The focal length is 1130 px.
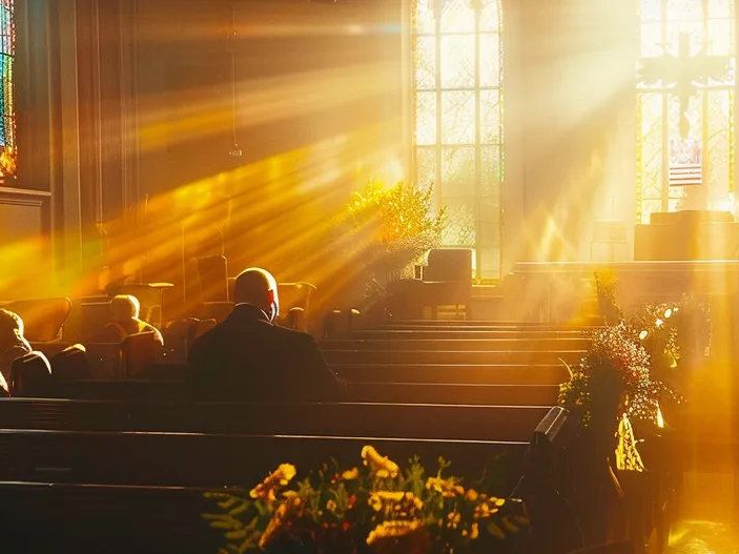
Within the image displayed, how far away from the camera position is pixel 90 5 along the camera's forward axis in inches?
424

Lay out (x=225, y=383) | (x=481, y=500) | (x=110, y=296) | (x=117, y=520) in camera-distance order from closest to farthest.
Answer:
(x=481, y=500) < (x=117, y=520) < (x=225, y=383) < (x=110, y=296)

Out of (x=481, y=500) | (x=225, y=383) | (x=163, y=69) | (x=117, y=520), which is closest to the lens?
(x=481, y=500)

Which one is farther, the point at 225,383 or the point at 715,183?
the point at 715,183

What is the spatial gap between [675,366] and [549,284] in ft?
10.3

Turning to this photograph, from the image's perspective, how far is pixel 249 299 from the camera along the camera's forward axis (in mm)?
4109

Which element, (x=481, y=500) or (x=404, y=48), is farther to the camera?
(x=404, y=48)

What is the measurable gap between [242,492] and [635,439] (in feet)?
9.53

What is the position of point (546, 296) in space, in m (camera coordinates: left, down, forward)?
(-1.54, 0.17, 9.75)

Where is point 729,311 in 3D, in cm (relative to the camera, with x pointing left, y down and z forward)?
(-279, 27, 853)

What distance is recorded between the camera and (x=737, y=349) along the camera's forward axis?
8419mm

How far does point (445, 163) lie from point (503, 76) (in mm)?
1241

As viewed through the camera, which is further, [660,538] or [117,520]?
[660,538]

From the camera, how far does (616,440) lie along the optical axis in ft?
12.3

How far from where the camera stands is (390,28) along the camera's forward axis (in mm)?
13315

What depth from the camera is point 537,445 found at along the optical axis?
2403 mm

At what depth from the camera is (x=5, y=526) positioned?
2464mm

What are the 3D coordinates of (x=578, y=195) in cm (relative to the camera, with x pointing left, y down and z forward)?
(-238, -93, 1268)

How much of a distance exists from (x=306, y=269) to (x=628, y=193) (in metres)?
3.73

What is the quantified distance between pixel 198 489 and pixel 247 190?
10.5m

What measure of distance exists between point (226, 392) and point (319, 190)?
9.19m

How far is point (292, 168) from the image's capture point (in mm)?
12953

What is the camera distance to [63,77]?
10.3 metres
